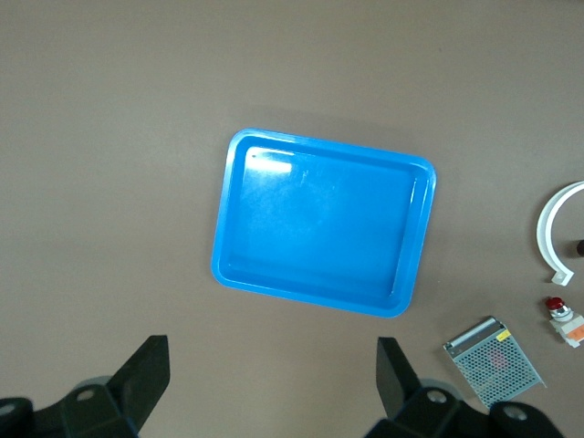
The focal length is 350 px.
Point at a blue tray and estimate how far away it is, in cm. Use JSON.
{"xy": [323, 219], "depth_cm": 59.8}
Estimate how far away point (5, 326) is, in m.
0.657
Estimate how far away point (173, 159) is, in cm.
60.3
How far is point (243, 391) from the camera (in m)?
0.642
